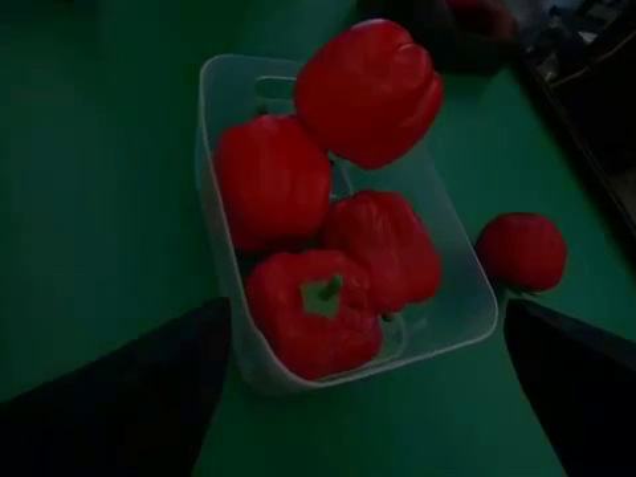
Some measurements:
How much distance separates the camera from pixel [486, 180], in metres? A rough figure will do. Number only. 0.43
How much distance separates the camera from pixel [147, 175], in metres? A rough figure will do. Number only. 0.29
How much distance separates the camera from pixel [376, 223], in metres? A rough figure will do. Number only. 0.25
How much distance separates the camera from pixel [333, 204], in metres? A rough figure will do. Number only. 0.26
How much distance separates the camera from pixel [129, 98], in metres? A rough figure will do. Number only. 0.31
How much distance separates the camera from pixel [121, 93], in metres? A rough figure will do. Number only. 0.31
